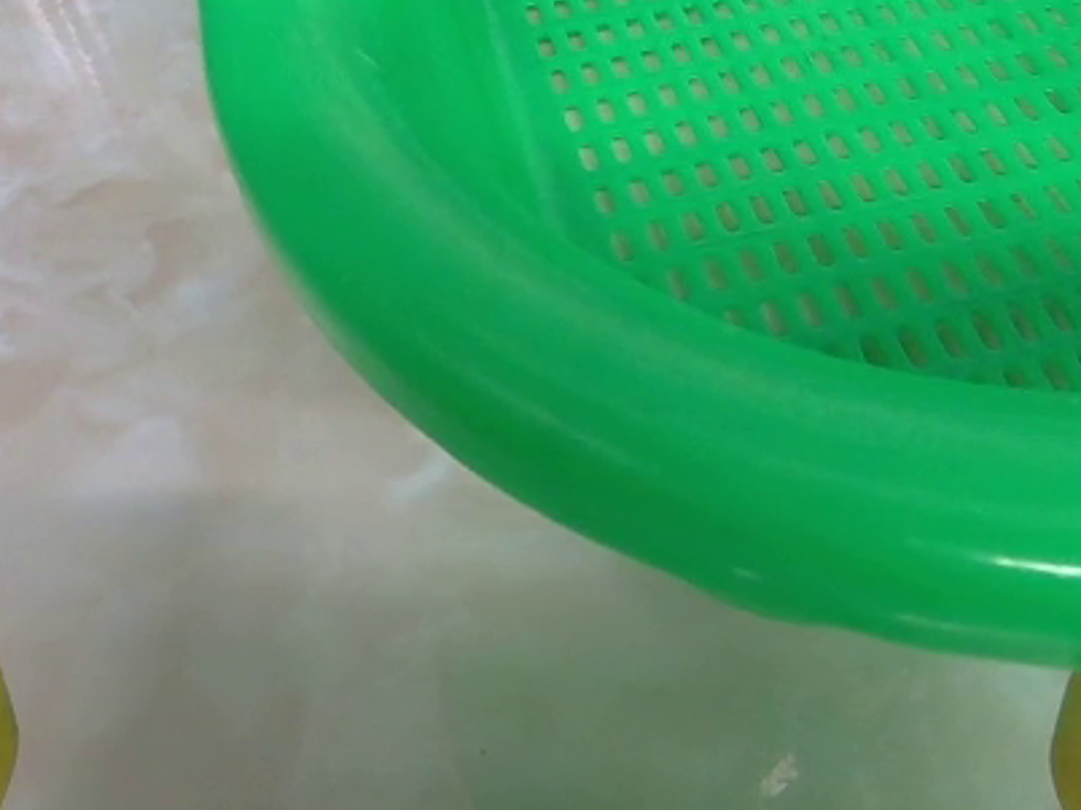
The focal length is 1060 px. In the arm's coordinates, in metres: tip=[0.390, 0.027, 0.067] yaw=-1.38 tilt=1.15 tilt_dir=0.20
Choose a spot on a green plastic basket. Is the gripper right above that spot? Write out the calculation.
Green plastic basket: at (813, 106)
Spot straight below the gripper: (531, 704)
Offset right in the image ≈ 0.055 m
Offset up in the image ≈ 0.136 m
Image right, in the arm's axes = (cos(yaw), sin(yaw)) = (cos(-1.38), sin(-1.38)) = (0.190, -0.982)
Image up, in the arm's axes = (-sin(yaw), cos(yaw)) = (0.982, 0.190)
Move = offset right * image right + offset up * image up = 0.055 * (0.190, -0.982) + 0.136 * (0.982, 0.190) = (0.144, -0.028) m
New position = tip + move = (0.390, 0.027) + (0.144, -0.028) = (0.534, -0.001) m
Length of the move = sqrt(0.144^2 + (-0.028)^2) = 0.147 m
Lined up (within 0.02 m)? 0.147 >= 0.02, so no
